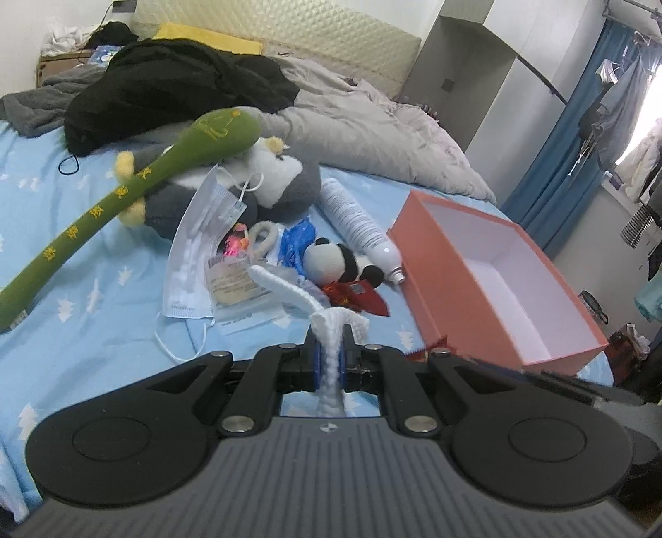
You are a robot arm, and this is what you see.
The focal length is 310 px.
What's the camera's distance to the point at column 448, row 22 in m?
I'd say 1.53 meters.
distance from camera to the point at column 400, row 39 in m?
Maybe 1.62 meters.
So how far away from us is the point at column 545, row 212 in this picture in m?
1.94 meters, roughly.
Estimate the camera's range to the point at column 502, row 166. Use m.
2.01 meters, roughly.
